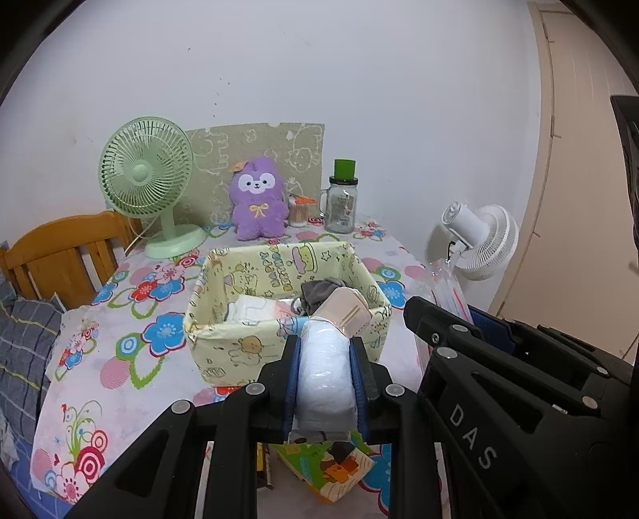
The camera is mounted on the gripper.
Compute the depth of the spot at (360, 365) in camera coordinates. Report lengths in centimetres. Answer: approx. 9.0cm
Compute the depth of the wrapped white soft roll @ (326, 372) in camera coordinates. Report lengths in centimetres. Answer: approx. 9.3cm
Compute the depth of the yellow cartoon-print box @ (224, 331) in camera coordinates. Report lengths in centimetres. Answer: approx. 18.9cm
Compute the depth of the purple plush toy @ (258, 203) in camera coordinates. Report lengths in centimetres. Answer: approx. 54.3cm
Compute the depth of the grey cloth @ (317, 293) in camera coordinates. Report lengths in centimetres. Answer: approx. 27.9cm
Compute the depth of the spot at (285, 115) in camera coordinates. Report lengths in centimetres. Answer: approx. 54.7cm
